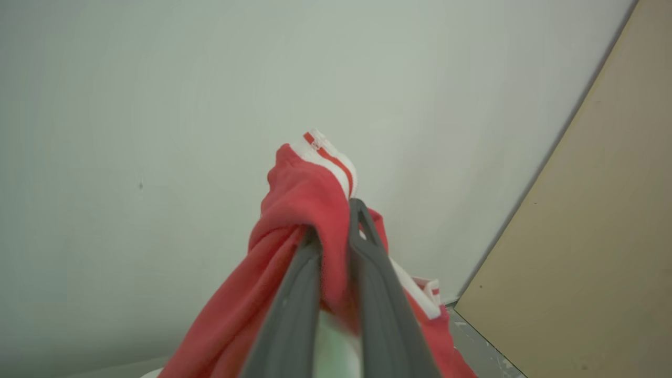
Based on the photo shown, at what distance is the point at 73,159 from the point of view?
32.2 cm

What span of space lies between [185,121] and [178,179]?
0.096 m

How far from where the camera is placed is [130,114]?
13.32 inches

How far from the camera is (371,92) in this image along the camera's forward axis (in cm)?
46.6

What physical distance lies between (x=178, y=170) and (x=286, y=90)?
0.217 meters

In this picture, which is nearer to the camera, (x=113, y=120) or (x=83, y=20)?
(x=83, y=20)

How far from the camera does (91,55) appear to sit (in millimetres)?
282

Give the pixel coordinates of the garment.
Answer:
[304,189]

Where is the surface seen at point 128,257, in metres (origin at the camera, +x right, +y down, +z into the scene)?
(-0.346, 0.093, 0.405)

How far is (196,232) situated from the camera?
45.8 cm

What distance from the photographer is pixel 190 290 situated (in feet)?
1.615

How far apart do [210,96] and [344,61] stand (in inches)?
8.64

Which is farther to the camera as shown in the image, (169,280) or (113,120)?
(169,280)

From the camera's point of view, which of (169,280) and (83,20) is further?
(169,280)

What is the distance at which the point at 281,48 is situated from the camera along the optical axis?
37.1 centimetres

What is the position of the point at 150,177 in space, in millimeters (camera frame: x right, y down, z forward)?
(-289, -36, 384)

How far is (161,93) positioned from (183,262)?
0.293 meters

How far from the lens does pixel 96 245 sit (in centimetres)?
37.2
